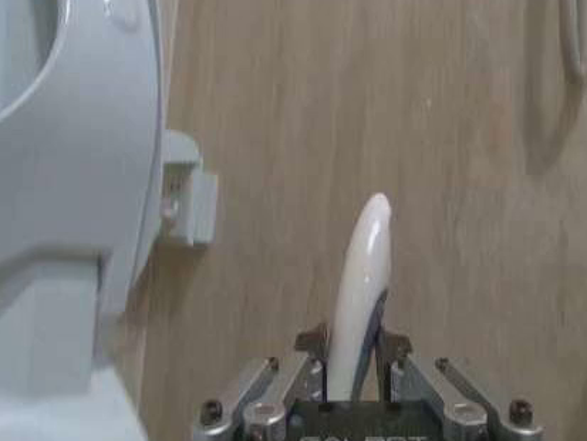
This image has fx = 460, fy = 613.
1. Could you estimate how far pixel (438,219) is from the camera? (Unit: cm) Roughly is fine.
~58 cm
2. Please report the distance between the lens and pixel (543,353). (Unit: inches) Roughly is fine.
~20 in
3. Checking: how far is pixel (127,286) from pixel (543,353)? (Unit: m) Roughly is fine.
~0.44 m
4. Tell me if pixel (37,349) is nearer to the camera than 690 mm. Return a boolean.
True
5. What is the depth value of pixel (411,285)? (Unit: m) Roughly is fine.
~0.59 m
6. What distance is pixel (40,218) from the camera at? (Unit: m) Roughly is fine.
~0.35 m
